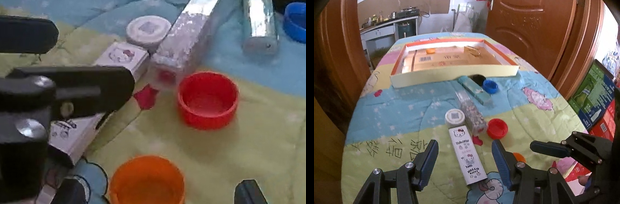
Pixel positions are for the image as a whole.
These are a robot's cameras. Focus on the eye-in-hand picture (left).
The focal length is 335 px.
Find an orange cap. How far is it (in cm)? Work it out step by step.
Position in the image: (147, 192)
Opposite edges: (108, 191), (185, 195)
Apparent span = sqrt((185 - 108)**2 + (195 - 191)**2) = 77 px
Real span ~ 3.1 cm
Distance = focal length * real span / apparent span = 335 * 3.1 / 77 = 13.5 cm
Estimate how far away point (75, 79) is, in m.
0.113
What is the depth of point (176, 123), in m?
0.167
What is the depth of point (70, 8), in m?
0.238
